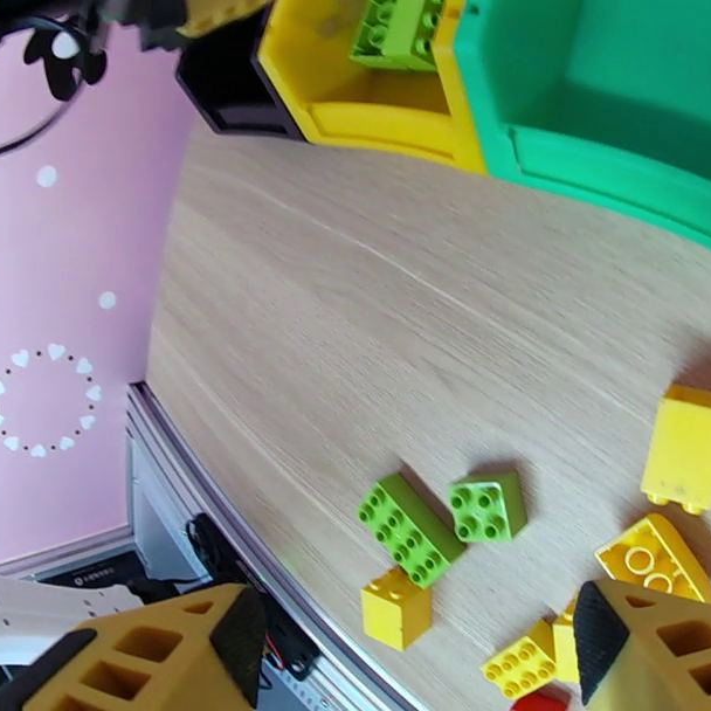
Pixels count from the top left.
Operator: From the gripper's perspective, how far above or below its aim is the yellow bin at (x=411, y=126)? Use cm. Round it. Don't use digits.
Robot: Up by nine centimetres.
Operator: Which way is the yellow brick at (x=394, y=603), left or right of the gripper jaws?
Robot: Left.
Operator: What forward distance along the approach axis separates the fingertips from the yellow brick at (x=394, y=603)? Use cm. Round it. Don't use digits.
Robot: Twelve centimetres.
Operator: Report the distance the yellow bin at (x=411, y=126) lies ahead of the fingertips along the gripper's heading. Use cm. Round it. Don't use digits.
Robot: Seventeen centimetres.
